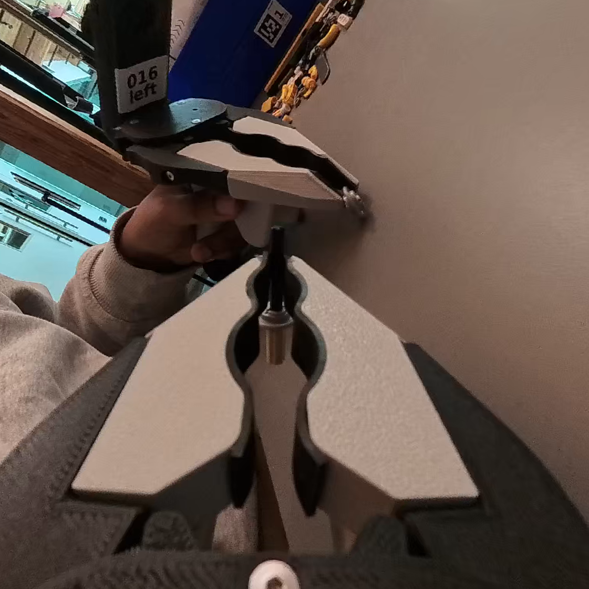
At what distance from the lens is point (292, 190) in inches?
8.82

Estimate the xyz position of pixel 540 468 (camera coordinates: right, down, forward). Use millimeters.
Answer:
(39, 28, 70)

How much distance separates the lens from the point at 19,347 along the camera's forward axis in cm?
26.6

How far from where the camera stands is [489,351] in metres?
0.14

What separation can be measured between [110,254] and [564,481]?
315 millimetres

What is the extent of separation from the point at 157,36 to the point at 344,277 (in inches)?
7.39

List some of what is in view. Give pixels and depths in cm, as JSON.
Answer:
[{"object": "grey flanged bushing", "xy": [274, 317], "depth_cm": 13.8}, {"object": "table", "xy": [565, 174], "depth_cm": 14.2}, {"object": "black axle", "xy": [275, 278], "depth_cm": 13.4}]

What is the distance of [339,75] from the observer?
0.34 metres

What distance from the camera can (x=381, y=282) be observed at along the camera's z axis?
0.631 ft

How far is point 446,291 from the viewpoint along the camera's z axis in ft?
0.52

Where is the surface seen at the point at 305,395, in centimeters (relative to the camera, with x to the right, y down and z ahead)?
(0.2, 1.9, 8.1)

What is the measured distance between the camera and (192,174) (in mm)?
234

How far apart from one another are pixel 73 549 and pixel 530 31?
23.4cm

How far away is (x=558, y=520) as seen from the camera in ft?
0.20
